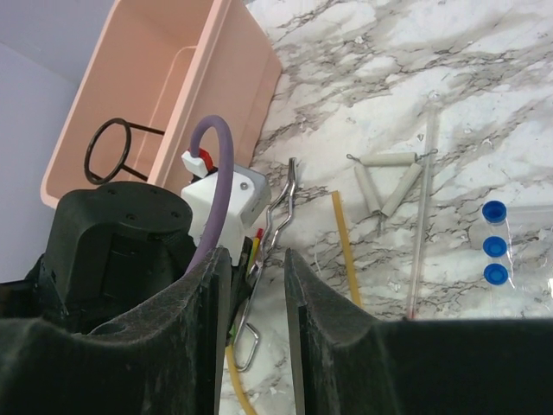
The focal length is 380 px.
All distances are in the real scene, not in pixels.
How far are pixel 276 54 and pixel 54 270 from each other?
36.5 cm

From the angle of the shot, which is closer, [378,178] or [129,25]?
[378,178]

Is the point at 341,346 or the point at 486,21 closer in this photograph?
the point at 341,346

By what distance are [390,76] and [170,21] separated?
0.969 feet

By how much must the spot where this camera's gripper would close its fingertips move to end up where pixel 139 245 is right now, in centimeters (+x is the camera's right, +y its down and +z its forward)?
(-6.4, 0.0, 4.7)

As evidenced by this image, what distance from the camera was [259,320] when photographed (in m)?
0.40

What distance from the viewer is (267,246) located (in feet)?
1.39

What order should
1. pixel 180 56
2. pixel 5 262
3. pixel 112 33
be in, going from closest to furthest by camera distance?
pixel 112 33, pixel 180 56, pixel 5 262

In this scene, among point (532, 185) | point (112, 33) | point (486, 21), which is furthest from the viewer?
point (112, 33)

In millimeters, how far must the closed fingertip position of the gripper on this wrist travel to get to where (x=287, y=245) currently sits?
264

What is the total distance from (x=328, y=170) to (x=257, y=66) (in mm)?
148

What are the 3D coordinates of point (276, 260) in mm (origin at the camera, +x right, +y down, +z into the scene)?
(0, 59, 413)

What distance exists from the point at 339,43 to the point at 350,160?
156 mm

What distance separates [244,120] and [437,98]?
20.5 centimetres

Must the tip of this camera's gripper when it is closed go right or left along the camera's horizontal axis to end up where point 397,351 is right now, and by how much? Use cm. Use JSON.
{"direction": "right", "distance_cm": 1.9}

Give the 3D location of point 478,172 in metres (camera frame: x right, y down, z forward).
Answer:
(0.176, -0.030, 0.328)

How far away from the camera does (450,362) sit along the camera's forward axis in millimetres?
32

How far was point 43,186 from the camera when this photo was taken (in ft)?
1.45

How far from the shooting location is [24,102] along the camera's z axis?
722 mm

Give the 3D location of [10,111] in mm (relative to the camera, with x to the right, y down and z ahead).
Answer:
(-505, -183, 696)

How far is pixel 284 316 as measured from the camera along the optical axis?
1.277 ft

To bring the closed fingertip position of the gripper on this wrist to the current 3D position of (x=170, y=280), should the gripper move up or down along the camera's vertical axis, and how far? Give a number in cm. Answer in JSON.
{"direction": "down", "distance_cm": 2.3}

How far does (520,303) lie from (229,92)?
12.87 inches

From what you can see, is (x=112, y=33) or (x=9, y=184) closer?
(x=112, y=33)

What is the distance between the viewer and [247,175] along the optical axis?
0.29 metres

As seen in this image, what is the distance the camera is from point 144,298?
213 millimetres

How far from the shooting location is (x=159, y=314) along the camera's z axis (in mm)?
82
